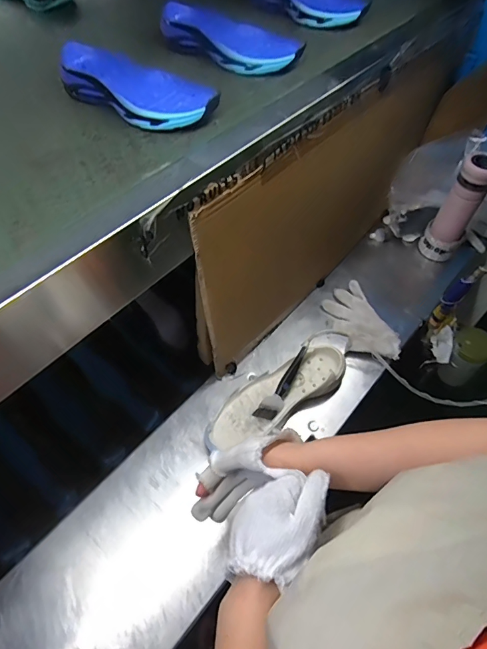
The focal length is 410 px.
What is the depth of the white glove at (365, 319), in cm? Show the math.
Edges: (336, 288), (389, 359)
Physical size ≈ 17.6 cm
Size in pixels = √((389 - 336)² + (359 - 288)²) = 89 px
Depth = focal length · physical size / size in pixels = 410 · 17.6 / 89 = 81.1 cm
